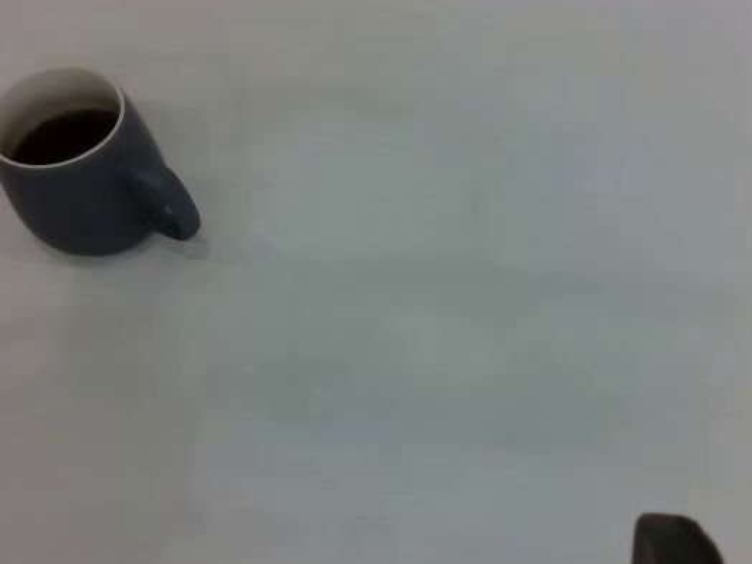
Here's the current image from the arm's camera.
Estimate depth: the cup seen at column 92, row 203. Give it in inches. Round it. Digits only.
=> 21
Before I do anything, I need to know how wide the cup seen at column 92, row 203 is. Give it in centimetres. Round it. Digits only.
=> 10
